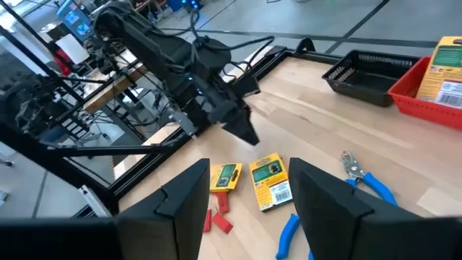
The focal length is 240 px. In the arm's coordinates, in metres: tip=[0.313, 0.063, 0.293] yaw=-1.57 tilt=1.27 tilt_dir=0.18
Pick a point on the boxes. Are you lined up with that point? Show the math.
Boxes: at (269, 180)
Spot straight below the gripper: below the picture
Offset right in the picture ≈ -0.090 m
Offset up in the picture ≈ 0.225 m
Picture right, in the arm's axes = (cos(yaw), sin(yaw)) = (cos(-1.57), sin(-1.57)) = (0.001, -1.000)
Picture up, in the arm's axes = (-sin(yaw), cos(yaw)) = (1.000, 0.001)
Move = offset right × picture right + offset up × picture up = -0.090 × (0.001, -1.000) + 0.225 × (1.000, 0.001) = (0.225, 0.090) m
Goal = tip + move = (0.313, 0.063) + (0.225, 0.090) = (0.538, 0.153) m
Distance to move = √(0.225² + 0.090²) = 0.242 m
Lined up (within 0.02 m)? 0.242 ≥ 0.02, so no
